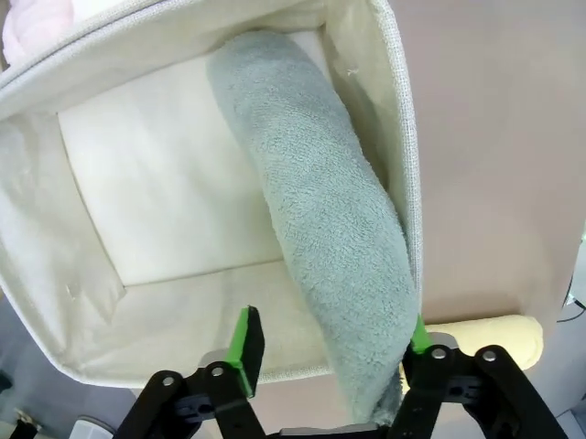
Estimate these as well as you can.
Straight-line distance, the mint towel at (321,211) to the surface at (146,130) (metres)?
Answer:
approx. 0.203 m
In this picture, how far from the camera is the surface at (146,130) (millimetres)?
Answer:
approx. 263 mm
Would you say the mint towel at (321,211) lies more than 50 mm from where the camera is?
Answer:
yes
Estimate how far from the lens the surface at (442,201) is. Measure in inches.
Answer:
approx. 11.9 in
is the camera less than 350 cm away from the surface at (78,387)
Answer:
yes
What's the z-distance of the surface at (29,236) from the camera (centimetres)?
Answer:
approx. 20.5 cm
